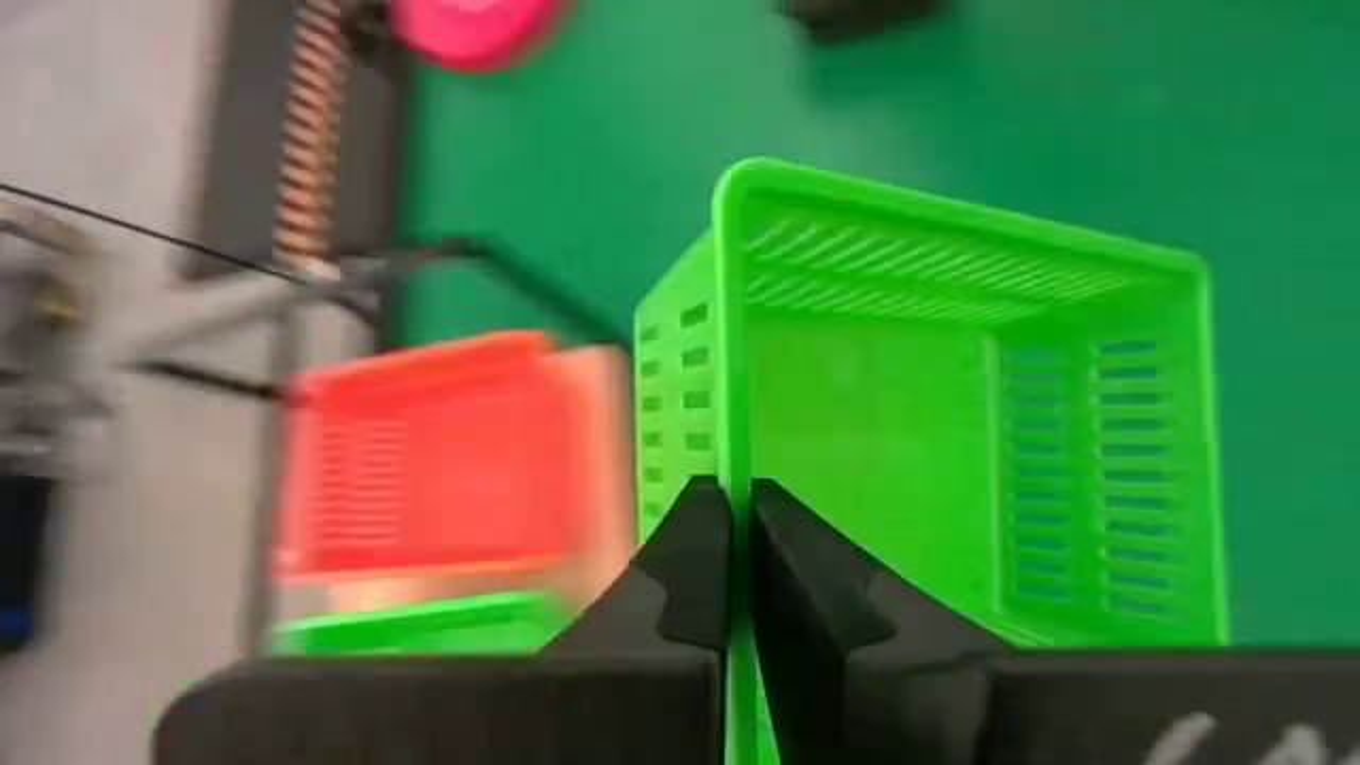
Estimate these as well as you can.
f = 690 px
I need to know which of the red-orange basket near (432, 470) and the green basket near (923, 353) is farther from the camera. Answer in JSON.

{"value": "red-orange basket"}

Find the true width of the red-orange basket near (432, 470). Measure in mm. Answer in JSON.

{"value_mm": 158}

